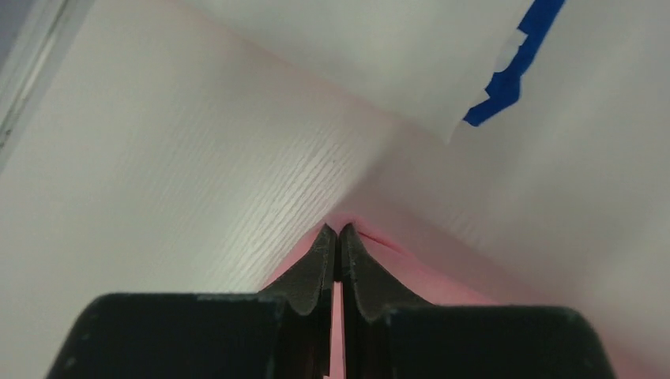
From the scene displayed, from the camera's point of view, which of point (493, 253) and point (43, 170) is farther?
point (43, 170)

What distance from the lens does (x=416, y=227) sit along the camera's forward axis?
0.212 m

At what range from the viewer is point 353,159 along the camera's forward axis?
21.1 centimetres

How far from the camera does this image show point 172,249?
23.1cm

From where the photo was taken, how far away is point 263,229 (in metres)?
0.223

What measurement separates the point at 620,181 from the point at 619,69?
64 millimetres

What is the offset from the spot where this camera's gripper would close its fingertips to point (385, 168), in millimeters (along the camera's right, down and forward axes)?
(28, -32, 61)

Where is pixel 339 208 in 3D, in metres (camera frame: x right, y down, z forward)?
(-0.001, 0.010, 0.216)

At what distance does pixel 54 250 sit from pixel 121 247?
0.053 metres

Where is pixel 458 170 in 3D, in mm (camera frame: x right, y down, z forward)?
(71, -13, 206)

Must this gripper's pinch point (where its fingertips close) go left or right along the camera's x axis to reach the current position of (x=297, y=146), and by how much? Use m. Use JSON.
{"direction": "left", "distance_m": 0.026}

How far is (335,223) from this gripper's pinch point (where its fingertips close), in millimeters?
68

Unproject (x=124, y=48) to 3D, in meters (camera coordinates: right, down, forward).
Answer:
(-0.140, -0.093, 0.218)

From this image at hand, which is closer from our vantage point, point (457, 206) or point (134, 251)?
point (457, 206)

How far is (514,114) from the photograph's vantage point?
0.199 meters

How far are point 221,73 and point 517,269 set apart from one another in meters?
0.221

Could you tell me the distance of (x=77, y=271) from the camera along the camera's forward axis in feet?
0.791

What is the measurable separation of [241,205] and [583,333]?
20.9cm

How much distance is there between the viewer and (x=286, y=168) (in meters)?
0.216

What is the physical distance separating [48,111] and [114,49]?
0.065 meters

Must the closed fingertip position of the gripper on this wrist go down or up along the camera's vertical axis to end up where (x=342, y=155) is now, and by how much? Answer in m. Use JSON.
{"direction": "up", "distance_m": 0.041}

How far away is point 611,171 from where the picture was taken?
0.647 feet

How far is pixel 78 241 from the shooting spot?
0.238 m

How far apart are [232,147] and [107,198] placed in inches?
3.85

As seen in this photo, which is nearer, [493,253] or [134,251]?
[493,253]
